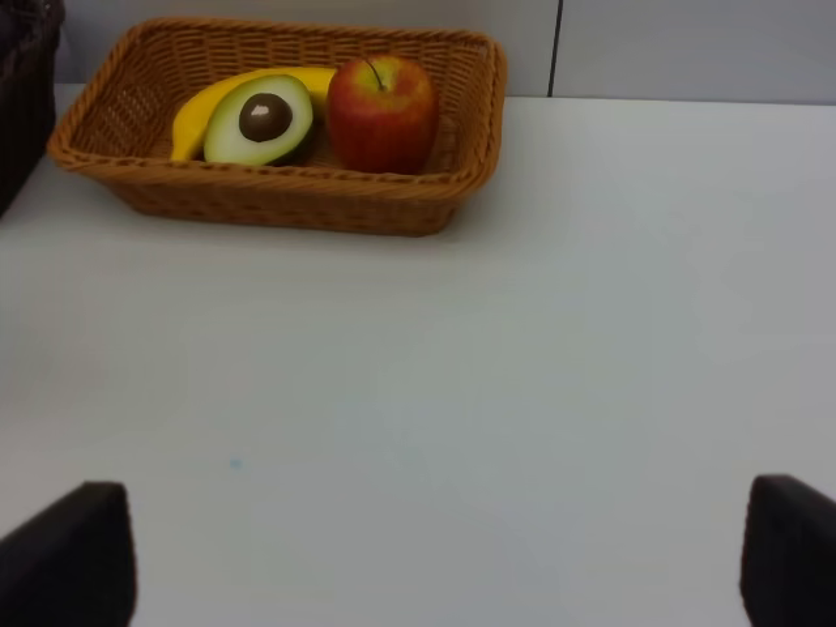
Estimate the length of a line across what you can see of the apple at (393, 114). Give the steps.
Real size ≈ 7.9 cm
Edge pixels: (327, 114), (439, 114)
Apparent size = 439 - 327 = 112 px
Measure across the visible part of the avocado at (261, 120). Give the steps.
Real size ≈ 7.5 cm
Edge pixels: (209, 120), (312, 120)
Apparent size = 312 - 209 = 103 px
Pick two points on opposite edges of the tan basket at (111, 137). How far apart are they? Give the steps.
Real size ≈ 29.8 cm
Edge pixels: (71, 109), (499, 137)
Apparent size = sqrt((499 - 71)^2 + (137 - 109)^2) = 429 px
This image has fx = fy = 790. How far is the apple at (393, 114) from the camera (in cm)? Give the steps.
Distance = focal length * real size / apparent size = 790 * 7.9 / 112 = 55.7 cm
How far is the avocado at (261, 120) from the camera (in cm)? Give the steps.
Distance = focal length * real size / apparent size = 790 * 7.5 / 103 = 57.5 cm
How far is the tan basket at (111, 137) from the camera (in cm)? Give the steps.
Distance = focal length * real size / apparent size = 790 * 29.8 / 429 = 54.9 cm
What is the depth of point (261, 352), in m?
0.499
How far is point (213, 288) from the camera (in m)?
0.535
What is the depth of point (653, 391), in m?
0.487
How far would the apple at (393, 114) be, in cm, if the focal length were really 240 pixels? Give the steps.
Distance = focal length * real size / apparent size = 240 * 7.9 / 112 = 16.9 cm
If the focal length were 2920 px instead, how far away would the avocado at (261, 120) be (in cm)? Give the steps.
Distance = focal length * real size / apparent size = 2920 * 7.5 / 103 = 212.6 cm
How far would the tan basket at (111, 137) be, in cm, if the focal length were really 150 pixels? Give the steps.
Distance = focal length * real size / apparent size = 150 * 29.8 / 429 = 10.4 cm
